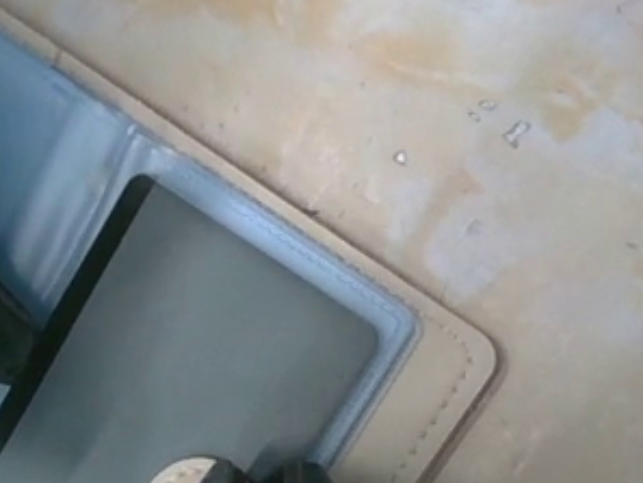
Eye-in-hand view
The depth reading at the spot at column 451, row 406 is 14.7cm.
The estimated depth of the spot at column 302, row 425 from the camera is 15.3cm.
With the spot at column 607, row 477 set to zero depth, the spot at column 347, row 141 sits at 2.4cm.
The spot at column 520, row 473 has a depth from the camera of 14.2cm.
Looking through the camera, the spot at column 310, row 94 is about 16.5cm away.
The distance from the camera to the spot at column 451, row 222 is 15.2cm.
